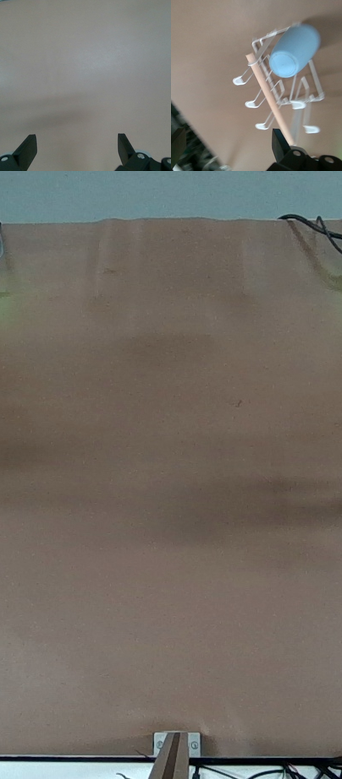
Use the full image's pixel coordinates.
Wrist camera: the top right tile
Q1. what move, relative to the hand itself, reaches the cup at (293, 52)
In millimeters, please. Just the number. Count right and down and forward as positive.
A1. +100, -104, +80

